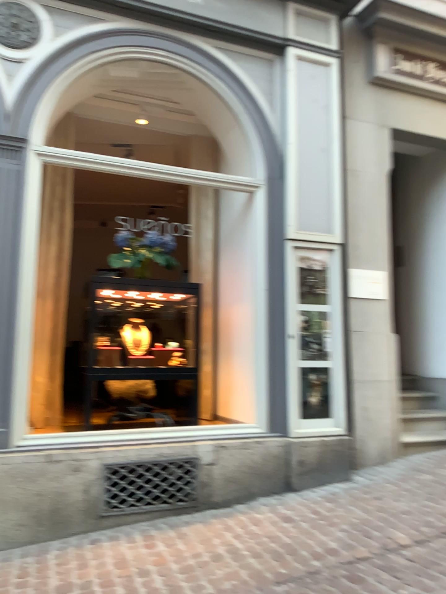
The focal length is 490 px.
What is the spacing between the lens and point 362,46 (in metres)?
4.36

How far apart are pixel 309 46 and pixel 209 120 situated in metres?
1.09

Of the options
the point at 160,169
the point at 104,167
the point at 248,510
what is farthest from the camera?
the point at 160,169

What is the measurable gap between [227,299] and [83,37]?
2.39 metres

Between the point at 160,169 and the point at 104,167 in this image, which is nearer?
the point at 104,167

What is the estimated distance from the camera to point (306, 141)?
429 cm

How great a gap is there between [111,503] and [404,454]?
102 inches

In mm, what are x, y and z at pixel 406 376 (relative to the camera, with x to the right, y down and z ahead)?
(1679, 778, 4477)

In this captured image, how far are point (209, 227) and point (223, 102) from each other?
1.13 m

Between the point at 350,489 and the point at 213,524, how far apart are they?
1142 millimetres

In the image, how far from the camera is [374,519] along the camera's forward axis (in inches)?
124

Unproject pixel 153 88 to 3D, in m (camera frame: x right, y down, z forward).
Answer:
(-0.58, -1.70, 4.12)

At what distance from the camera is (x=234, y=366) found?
4.25 m

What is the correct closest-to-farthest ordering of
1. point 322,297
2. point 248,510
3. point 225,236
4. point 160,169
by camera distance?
1. point 248,510
2. point 160,169
3. point 322,297
4. point 225,236

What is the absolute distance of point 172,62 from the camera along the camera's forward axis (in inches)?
150

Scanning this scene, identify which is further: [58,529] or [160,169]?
[160,169]

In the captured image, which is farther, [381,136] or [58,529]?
[381,136]

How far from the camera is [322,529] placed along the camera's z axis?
306cm

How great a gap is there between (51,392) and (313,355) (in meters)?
2.23

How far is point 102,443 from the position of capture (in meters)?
3.35

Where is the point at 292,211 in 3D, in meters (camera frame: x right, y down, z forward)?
(0.59, -0.66, 4.11)

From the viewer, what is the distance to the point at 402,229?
4809 mm

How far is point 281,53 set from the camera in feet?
14.0
